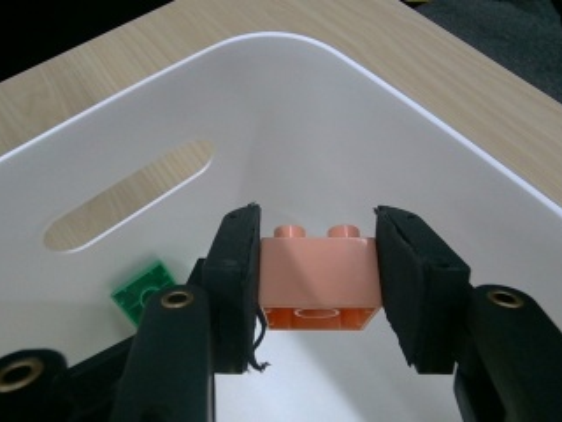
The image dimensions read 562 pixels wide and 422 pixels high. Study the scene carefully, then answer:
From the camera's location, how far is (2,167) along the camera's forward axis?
0.416 ft

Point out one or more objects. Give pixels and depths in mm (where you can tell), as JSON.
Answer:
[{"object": "green plate", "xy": [141, 291]}, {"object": "peach brick", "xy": [318, 280], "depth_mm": 95}]

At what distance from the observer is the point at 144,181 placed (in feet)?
0.98

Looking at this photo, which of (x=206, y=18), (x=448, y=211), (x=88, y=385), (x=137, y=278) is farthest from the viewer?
(x=206, y=18)

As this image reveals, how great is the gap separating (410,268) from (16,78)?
0.42 m

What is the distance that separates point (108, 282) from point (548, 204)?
0.20 meters

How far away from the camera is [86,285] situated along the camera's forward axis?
0.19 meters

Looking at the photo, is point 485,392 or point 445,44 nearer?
point 485,392

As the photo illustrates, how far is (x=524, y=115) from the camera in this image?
31.1cm

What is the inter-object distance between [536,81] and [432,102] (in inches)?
44.43

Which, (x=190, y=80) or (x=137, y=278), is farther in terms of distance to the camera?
(x=137, y=278)

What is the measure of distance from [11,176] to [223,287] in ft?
0.34

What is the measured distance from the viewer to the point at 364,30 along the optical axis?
1.211ft

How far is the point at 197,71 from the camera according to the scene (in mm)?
147

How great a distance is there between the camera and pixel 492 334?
60 mm

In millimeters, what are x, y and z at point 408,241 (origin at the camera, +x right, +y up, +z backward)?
(28, -7, -82)

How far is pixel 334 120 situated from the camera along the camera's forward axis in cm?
16.6

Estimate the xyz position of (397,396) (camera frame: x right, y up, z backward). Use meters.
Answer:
(0.066, -0.104, -0.213)
